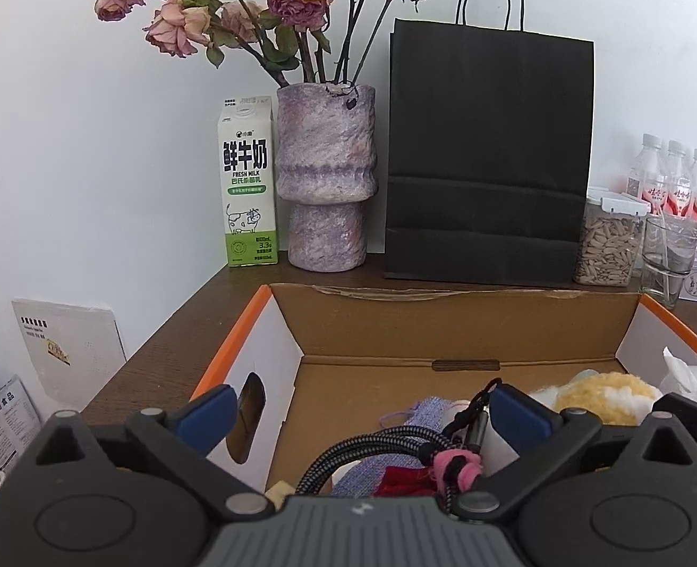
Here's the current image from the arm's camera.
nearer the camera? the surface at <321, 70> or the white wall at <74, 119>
surface at <321, 70>
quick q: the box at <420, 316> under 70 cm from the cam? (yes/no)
Yes.
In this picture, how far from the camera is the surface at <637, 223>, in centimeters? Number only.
43.3
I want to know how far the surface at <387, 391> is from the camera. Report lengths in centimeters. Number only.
29.5
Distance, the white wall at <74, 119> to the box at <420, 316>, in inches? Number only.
29.6
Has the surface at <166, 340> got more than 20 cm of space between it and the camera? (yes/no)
Yes.
